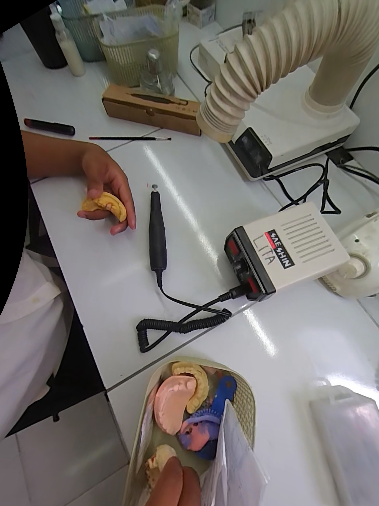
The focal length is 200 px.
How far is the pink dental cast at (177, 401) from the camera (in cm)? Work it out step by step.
Edge pixels: (186, 375), (164, 432)
Physical span across the line of sight ≈ 7.8 cm
Apparent span = √((186 - 164)² + (432 - 375)²) = 61 px
Distance from the camera = focal length · physical span / apparent span = 200 · 7.8 / 61 = 25.6 cm
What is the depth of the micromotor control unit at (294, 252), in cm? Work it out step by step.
Edge pixels: (234, 272), (334, 233)
Physical span across the line of sight ≈ 15.6 cm
Apparent span = √((334 - 234)² + (272 - 233)²) = 107 px
Distance from the camera = focal length · physical span / apparent span = 200 · 15.6 / 107 = 29.2 cm
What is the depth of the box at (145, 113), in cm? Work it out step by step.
Edge pixels: (102, 97), (196, 118)
Physical span across the line of sight ≈ 20.8 cm
Apparent span = √((196 - 102)² + (118 - 97)²) = 96 px
Distance from the camera = focal length · physical span / apparent span = 200 · 20.8 / 96 = 43.3 cm
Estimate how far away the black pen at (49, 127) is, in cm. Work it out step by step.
Edge pixels: (23, 122), (75, 132)
Physical span across the line of sight ≈ 11.6 cm
Apparent span = √((75 - 23)² + (132 - 122)²) = 53 px
Distance from the camera = focal length · physical span / apparent span = 200 · 11.6 / 53 = 43.8 cm
